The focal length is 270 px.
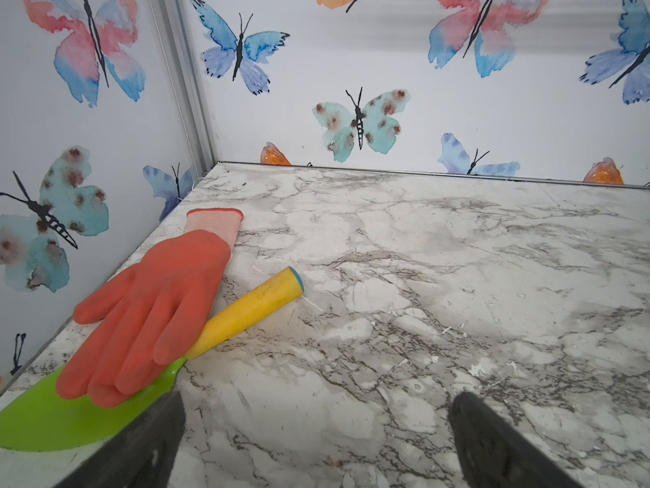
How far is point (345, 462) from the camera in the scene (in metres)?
0.165

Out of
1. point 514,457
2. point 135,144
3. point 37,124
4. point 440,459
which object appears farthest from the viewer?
point 135,144

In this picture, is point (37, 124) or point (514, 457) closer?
point (514, 457)

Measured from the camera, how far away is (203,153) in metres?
0.490

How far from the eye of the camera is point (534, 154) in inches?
18.17

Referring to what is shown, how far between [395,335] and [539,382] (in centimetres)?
10.2

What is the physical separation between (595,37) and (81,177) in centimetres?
65.9

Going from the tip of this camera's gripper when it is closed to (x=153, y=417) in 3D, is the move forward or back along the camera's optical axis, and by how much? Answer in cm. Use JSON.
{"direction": "back", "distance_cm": 1.9}

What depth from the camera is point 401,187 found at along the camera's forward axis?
0.411 metres

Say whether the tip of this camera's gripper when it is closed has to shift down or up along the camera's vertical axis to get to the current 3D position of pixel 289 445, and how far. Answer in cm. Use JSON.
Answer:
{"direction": "down", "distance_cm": 6.7}

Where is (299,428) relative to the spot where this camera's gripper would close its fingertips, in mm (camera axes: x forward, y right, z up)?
(83, -12, -61)

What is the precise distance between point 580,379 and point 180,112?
1.868 feet

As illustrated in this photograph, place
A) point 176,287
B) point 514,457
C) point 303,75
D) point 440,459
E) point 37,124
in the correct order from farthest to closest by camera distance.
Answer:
point 303,75
point 37,124
point 176,287
point 440,459
point 514,457

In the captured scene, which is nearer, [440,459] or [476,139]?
[440,459]

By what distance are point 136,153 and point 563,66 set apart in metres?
0.601

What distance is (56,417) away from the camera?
166 mm

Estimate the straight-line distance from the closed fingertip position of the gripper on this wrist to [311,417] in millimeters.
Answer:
106

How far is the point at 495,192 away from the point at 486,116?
124 mm

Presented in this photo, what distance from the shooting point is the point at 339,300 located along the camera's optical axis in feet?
0.834

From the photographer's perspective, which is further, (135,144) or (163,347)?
(135,144)

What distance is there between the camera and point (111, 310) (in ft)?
0.725

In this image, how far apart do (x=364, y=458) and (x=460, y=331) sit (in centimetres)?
12.3

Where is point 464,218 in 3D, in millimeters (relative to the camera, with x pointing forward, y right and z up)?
(353, 173, 29)

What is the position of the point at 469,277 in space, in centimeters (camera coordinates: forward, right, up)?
(27.9, 14.2, -3.1)

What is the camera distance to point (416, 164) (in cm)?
49.1

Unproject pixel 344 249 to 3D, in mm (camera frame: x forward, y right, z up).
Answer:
(306, 21, -7)

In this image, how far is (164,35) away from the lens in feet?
1.280
